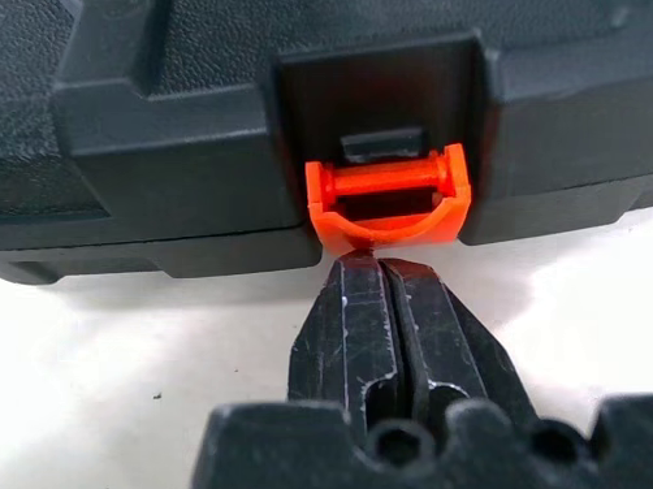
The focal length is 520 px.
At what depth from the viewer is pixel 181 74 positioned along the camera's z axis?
0.08 metres

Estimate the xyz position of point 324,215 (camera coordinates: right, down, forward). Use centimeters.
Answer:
(0.0, -0.5, 8.7)

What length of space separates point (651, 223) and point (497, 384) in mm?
78

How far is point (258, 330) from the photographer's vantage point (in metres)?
0.12

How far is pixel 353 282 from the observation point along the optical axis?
0.08m

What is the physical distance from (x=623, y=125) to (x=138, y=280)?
114mm

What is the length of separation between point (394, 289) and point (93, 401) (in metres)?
0.08

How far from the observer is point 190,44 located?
0.08 metres

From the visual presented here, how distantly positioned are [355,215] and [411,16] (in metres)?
0.03

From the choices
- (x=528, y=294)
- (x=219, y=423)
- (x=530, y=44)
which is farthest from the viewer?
(x=528, y=294)

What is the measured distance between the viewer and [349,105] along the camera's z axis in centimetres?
8.4

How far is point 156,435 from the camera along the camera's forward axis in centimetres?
11.5

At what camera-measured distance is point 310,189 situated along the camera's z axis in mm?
87

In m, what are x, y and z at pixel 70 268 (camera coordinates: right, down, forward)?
(-0.062, 0.006, 0.127)

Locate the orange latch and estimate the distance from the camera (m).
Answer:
[389,198], 0.094 m

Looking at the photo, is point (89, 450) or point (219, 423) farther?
point (89, 450)

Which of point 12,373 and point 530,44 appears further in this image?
point 12,373

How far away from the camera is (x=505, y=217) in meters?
0.10
